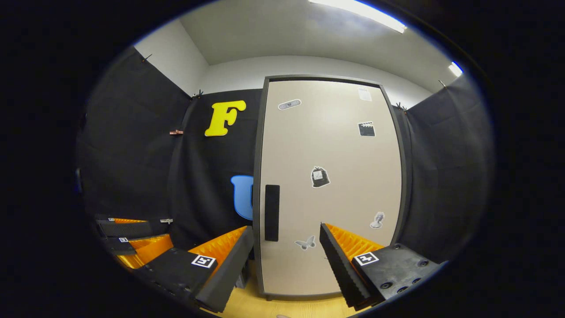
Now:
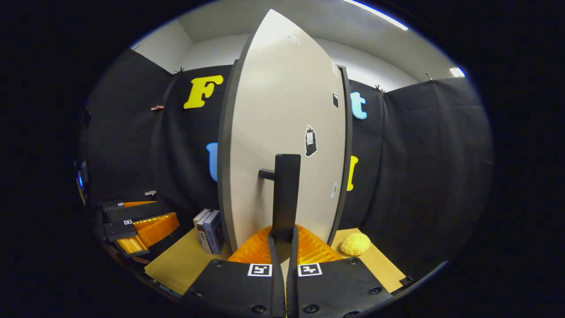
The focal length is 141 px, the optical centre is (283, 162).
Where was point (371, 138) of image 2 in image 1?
hidden
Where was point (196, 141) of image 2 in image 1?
[219, 173]
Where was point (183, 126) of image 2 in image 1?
[205, 155]
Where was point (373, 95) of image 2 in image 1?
[397, 114]
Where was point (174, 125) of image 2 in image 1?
[195, 153]
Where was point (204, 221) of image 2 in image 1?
hidden
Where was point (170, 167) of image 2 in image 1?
[191, 196]
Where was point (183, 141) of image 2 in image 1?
[206, 171]
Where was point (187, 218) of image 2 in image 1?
hidden
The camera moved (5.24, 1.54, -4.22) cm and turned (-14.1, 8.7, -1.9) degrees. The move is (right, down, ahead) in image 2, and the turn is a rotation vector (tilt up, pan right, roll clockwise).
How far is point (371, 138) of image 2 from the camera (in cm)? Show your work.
Match in image 1: hidden, so can't triangulate
Depth by eye ≈ 90.6 cm
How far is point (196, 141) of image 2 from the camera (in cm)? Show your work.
Match in image 1: (219, 173)
Lens distortion: too large to triangulate
Depth by eye ≈ 75.7 cm
